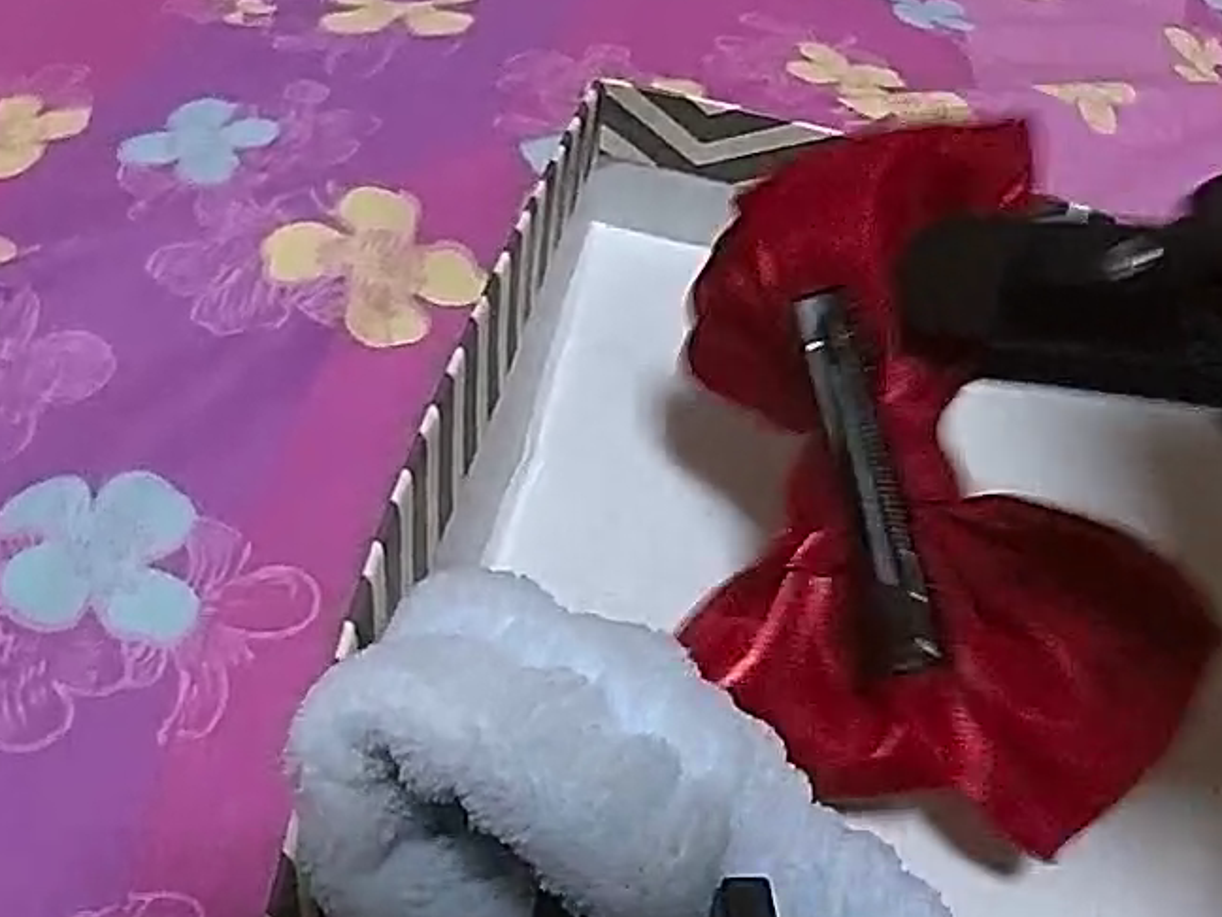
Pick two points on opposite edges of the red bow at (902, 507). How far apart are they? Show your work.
True size: about 10.7 cm
Edges: (773, 176), (1037, 853)
Size in pixels = sqrt((1037 - 773)^2 + (853 - 176)^2) = 727 px
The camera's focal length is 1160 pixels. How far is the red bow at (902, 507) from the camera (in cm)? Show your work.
Distance from the camera = focal length * true size / size in pixels = 1160 * 10.7 / 727 = 17.1 cm
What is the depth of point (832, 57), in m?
0.33
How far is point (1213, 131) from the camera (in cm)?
34.3
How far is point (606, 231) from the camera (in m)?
0.24
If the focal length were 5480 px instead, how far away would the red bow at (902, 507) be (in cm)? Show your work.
Distance from the camera = focal length * true size / size in pixels = 5480 * 10.7 / 727 = 80.7 cm
